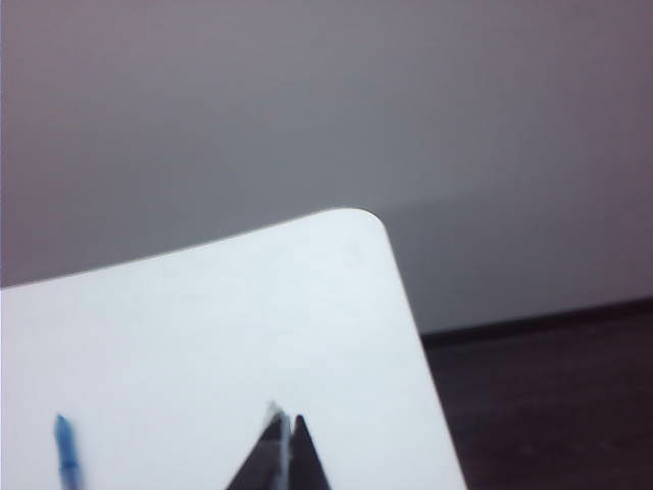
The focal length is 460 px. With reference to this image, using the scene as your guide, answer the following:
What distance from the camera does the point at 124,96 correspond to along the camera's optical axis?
2.233ft

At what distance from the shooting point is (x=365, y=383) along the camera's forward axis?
0.32m

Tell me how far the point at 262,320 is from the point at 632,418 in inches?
34.93

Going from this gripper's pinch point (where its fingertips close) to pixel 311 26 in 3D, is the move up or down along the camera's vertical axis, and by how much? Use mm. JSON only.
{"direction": "up", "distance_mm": 326}

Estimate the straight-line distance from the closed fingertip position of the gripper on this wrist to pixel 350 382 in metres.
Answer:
0.23

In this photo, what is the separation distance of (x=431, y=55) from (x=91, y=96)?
0.49 meters

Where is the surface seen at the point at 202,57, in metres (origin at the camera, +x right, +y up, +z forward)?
(-0.180, 0.257, 0.645)

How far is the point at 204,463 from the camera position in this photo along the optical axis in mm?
293

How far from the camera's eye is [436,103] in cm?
68.5

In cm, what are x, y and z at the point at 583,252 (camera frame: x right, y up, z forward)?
(47.3, -1.7, 88.0)

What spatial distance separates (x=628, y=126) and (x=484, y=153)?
21.0cm

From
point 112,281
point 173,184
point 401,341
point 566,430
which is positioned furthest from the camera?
point 566,430

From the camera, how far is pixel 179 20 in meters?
0.61

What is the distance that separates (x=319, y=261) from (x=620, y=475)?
79.5cm

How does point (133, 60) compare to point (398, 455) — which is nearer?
point (398, 455)

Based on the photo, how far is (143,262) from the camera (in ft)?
1.57

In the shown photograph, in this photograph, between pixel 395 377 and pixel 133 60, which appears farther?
pixel 133 60

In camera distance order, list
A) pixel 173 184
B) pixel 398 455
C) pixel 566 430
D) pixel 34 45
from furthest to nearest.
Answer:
pixel 566 430 → pixel 173 184 → pixel 34 45 → pixel 398 455

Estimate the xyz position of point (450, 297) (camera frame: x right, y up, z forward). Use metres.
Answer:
(0.247, -0.113, 0.970)

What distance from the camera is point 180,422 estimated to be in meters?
0.32

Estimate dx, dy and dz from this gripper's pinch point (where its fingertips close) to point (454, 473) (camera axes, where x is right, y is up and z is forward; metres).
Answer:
(0.078, -0.092, 0.168)

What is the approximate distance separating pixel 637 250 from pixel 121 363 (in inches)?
35.35

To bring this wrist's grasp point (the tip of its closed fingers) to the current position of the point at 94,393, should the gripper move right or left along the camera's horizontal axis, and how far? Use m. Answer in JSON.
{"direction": "left", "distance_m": 0.171}

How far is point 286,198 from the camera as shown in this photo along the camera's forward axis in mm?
798

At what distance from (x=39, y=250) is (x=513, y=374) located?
1004 millimetres

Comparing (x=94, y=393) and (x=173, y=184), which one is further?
(x=173, y=184)

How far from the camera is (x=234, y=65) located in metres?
0.65
